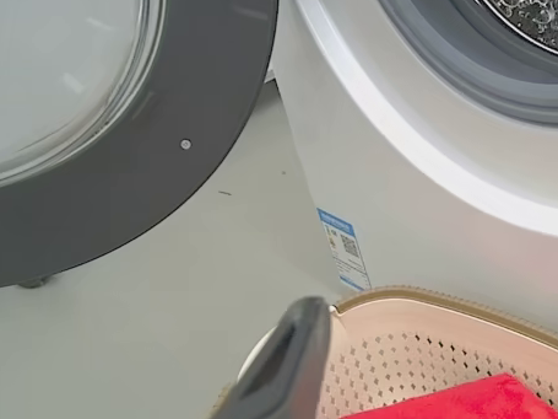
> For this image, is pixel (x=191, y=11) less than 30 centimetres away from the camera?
No
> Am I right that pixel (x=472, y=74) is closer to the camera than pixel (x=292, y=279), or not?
Yes
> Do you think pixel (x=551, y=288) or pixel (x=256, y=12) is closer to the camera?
Pixel (x=551, y=288)
